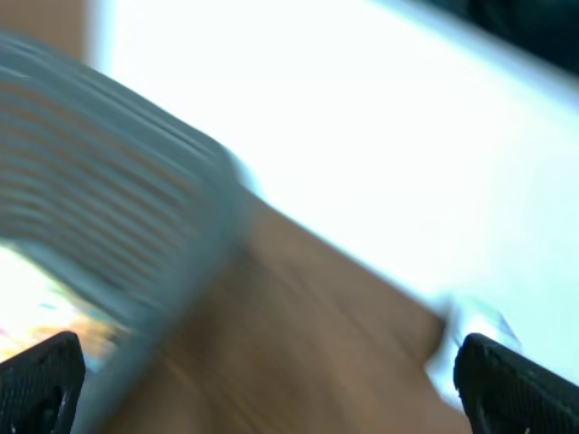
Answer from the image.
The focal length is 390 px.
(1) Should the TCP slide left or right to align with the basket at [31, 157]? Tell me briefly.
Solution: From what I can see, left.
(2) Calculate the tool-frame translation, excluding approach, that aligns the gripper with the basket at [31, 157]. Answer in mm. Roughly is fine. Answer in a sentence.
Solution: It's 227 mm left and 41 mm down in the gripper's frame.
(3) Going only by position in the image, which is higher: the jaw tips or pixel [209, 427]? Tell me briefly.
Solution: The jaw tips are higher in the image.
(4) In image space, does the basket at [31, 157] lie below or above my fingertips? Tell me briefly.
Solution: In the photo, the basket at [31, 157] is above the fingertips.
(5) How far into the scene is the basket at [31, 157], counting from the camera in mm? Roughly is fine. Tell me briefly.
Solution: Roughly 376 mm.
